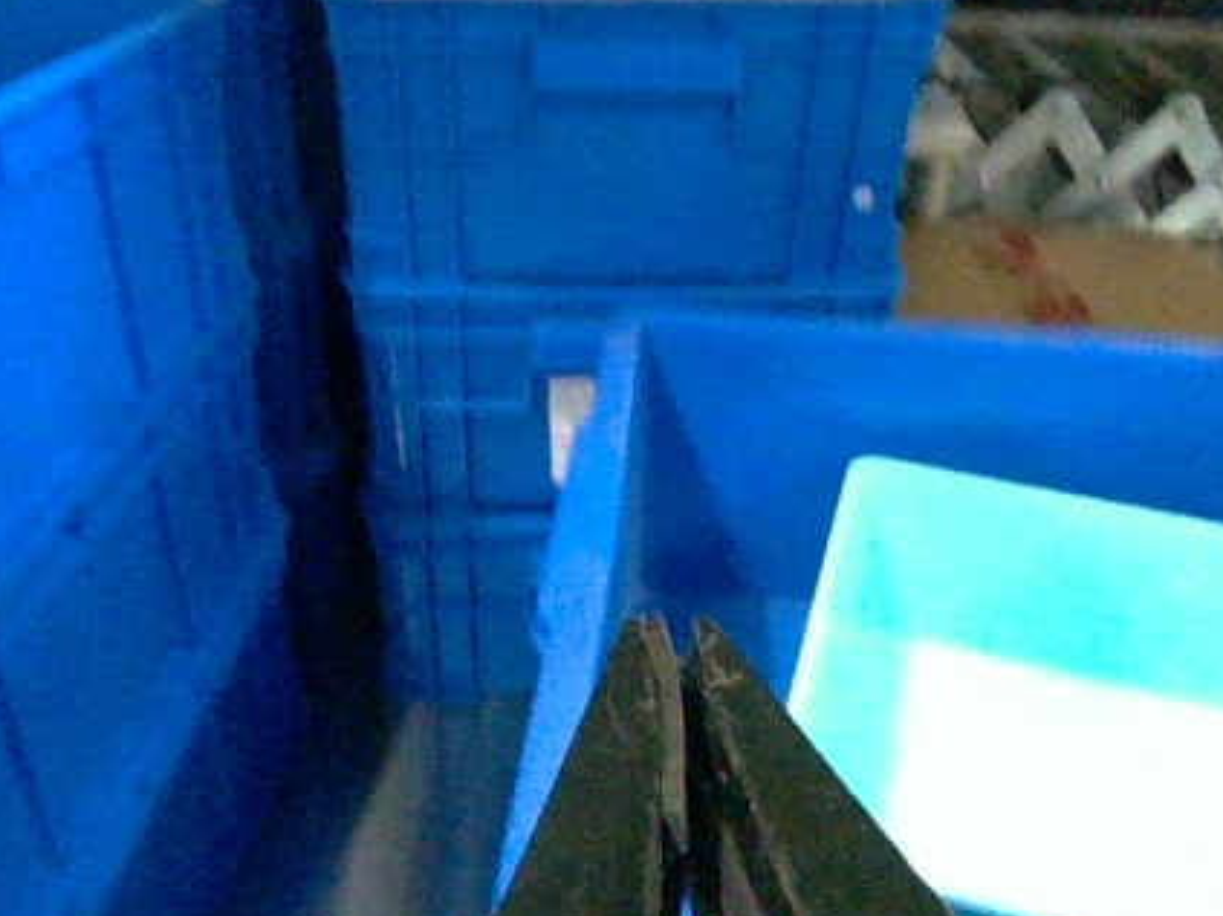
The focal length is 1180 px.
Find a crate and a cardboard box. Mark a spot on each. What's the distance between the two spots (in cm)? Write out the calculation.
Crate: pixel (542, 140), depth ≈ 61.0 cm
Cardboard box: pixel (972, 270), depth ≈ 99.6 cm
Difference in the image plane ≈ 35.7 cm
Depth difference = 99.6 − 61.0 = 38.6 cm
Distance = √(difference in the image plane² + depth difference²) = √(35.7² + 38.6²) = 52.6 cm
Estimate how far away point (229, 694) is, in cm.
66.4
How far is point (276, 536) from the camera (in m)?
0.711
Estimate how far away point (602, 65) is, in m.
0.583
